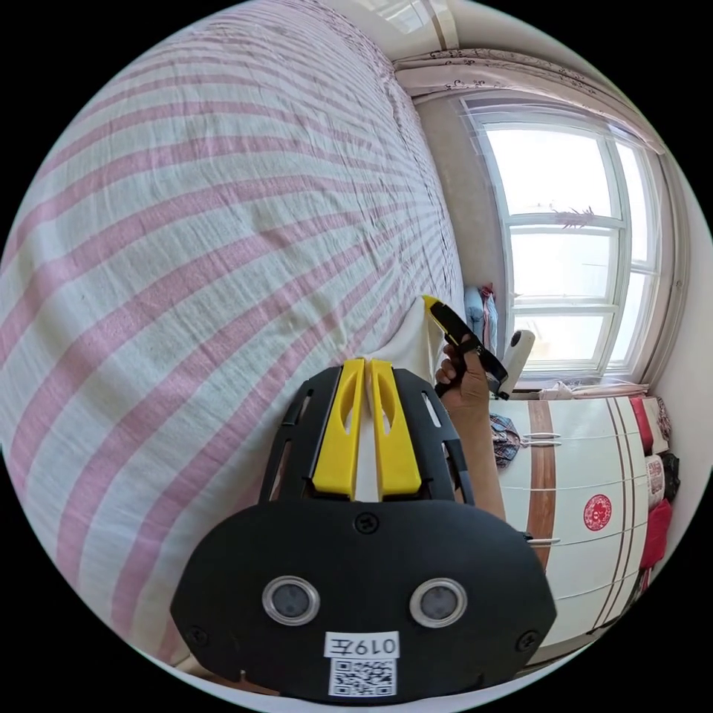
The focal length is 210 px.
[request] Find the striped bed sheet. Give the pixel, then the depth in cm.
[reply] (185, 260), 9.3 cm
